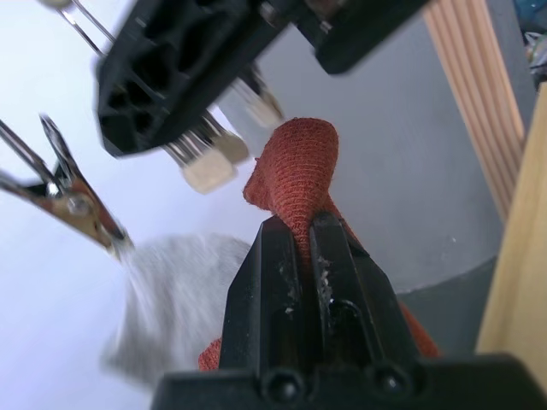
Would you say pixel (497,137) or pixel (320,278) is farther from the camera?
pixel (497,137)
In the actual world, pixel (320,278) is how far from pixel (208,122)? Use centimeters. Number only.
8.0
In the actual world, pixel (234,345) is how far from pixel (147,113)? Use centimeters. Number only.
5.9
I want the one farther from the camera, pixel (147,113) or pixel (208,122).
pixel (208,122)
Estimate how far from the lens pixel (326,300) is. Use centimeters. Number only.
6.4
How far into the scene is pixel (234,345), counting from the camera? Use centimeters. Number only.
6.5
